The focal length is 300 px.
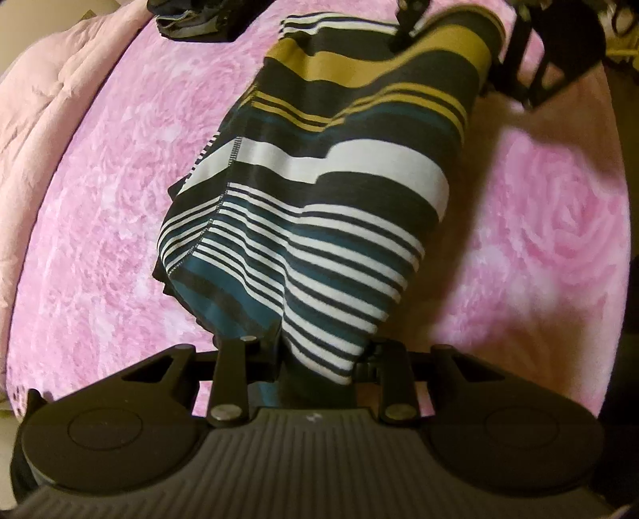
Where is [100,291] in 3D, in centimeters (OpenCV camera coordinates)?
(-31.0, 4.8, 34.5)

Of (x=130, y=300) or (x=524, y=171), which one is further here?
(x=130, y=300)

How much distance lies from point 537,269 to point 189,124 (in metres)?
0.413

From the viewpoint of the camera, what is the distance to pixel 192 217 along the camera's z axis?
0.234 metres

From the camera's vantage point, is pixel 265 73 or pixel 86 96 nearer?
pixel 265 73

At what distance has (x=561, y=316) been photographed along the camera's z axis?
0.149 meters

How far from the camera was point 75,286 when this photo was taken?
0.387 meters

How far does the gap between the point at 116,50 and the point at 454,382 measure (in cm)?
105.4

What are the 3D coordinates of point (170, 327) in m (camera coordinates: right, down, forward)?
(-0.150, 0.072, 0.275)

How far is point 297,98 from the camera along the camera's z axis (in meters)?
0.230

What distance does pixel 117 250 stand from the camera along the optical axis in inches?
13.64

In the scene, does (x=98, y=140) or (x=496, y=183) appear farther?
(x=98, y=140)

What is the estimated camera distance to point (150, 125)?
39.6cm

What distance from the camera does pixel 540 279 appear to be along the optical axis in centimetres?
16.0

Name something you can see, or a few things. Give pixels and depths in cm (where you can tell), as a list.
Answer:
- striped garment (319, 199)
- pale pink quilt (48, 119)
- pink rose-pattern blanket (100, 239): 37.6 cm

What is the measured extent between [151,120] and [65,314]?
37.5cm

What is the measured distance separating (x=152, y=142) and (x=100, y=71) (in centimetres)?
58.5

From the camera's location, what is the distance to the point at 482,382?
0.065m
